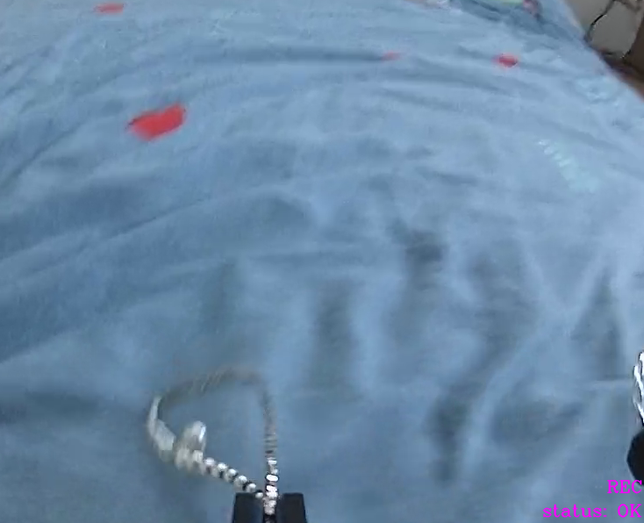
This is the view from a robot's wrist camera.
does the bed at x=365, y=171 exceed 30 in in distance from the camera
No.

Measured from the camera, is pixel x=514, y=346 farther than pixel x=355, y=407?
Yes.

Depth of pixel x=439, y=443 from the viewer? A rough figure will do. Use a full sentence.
Seen from the camera, pixel x=439, y=443 lies at a depth of 8 in.

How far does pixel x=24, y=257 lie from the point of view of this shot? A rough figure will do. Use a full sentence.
The depth of pixel x=24, y=257 is 9 in.

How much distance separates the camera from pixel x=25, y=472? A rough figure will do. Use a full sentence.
From the lens, pixel x=25, y=472 is about 6 in away.

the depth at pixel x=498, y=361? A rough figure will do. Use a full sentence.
By my estimate, pixel x=498, y=361 is 9 in from the camera.

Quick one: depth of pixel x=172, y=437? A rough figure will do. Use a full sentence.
Pixel x=172, y=437 appears at a camera distance of 7 in.

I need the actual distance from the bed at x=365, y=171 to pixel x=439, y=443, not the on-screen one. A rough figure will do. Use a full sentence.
Measured point to point, the bed at x=365, y=171 and pixel x=439, y=443 are 8 in apart.

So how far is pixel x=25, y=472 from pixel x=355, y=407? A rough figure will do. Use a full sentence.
distance from pixel x=25, y=472 to pixel x=355, y=407 is roughly 5 in

